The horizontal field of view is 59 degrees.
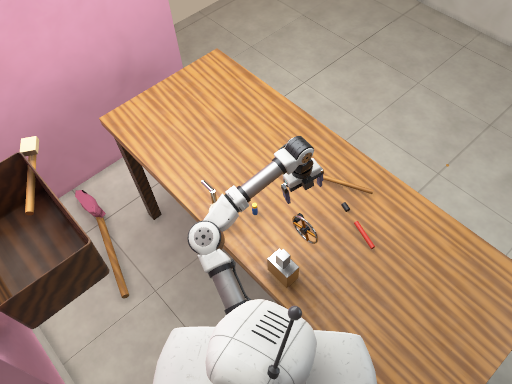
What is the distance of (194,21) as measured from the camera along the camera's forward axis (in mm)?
3909

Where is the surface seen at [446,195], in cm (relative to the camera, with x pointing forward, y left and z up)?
(279.6, -118.4, -2.2)

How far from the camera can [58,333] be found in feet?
7.876

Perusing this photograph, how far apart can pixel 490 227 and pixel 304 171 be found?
6.060ft

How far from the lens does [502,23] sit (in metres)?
3.500

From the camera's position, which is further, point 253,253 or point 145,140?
point 145,140

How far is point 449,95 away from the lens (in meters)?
3.283

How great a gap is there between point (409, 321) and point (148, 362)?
4.567 ft

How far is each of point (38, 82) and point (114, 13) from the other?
0.534 metres

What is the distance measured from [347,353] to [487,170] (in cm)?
244.5

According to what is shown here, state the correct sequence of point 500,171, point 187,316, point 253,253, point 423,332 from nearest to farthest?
point 423,332
point 253,253
point 187,316
point 500,171

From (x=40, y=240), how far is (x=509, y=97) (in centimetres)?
327.7

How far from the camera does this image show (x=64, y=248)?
1124mm

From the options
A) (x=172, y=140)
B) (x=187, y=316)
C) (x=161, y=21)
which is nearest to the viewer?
(x=172, y=140)

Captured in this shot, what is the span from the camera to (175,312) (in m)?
2.441

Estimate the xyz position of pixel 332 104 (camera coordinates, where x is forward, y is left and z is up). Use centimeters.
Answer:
(327.8, -55.7, 63.7)

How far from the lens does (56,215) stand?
118.1 centimetres

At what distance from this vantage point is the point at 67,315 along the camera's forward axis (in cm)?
245.5

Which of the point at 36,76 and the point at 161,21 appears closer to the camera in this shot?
the point at 36,76

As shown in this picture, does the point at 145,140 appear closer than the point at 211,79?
Yes

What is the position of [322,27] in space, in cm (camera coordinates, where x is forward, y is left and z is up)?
(379.2, -56.0, 138.6)

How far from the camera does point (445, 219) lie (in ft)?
5.673

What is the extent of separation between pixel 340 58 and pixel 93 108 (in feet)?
6.384
